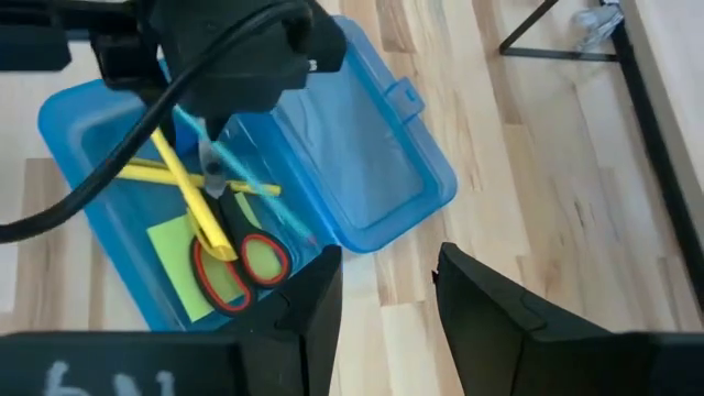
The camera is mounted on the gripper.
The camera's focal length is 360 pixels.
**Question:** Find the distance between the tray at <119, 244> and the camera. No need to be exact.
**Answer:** 10 inches.

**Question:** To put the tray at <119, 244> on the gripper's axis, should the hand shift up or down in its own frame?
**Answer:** Down.

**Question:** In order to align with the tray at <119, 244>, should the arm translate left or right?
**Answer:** Left.

